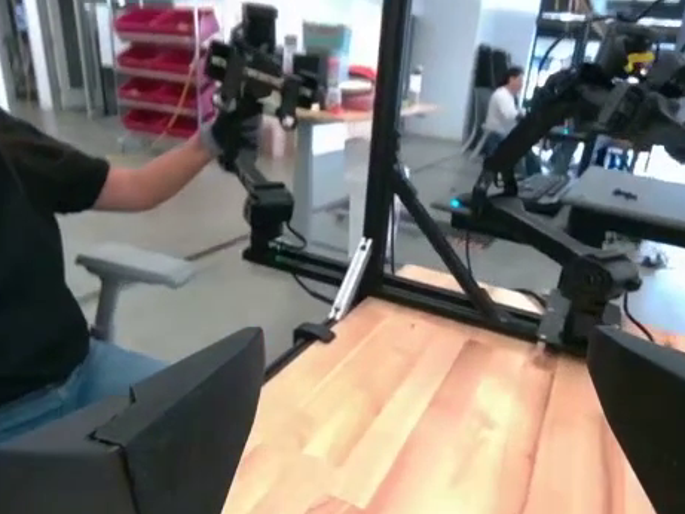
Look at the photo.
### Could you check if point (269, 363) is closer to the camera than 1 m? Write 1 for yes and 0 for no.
1

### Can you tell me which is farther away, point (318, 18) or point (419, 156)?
point (419, 156)

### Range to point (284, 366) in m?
0.67

